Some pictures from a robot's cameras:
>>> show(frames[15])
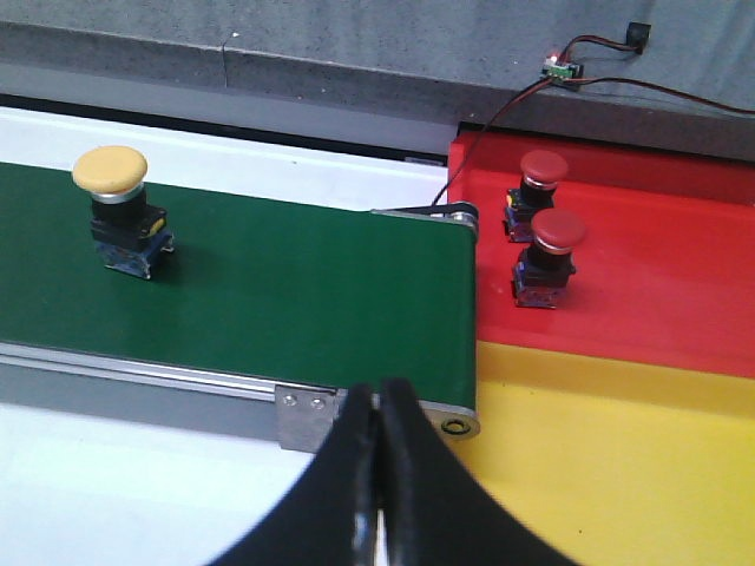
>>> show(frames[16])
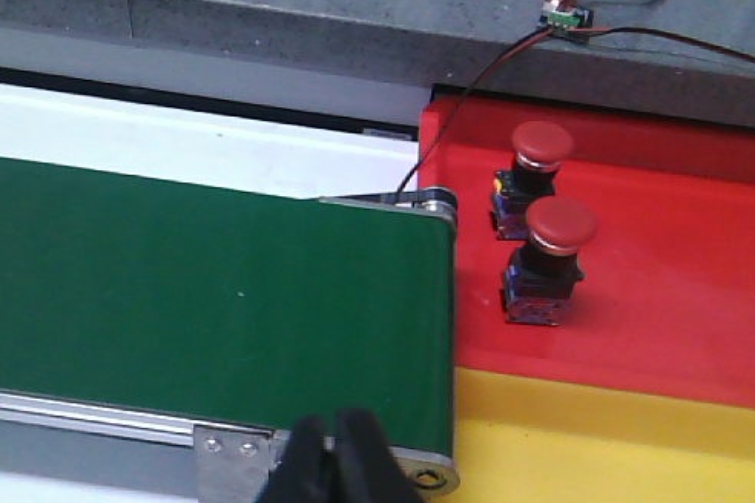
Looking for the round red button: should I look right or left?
right
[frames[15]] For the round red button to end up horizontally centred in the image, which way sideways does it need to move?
left
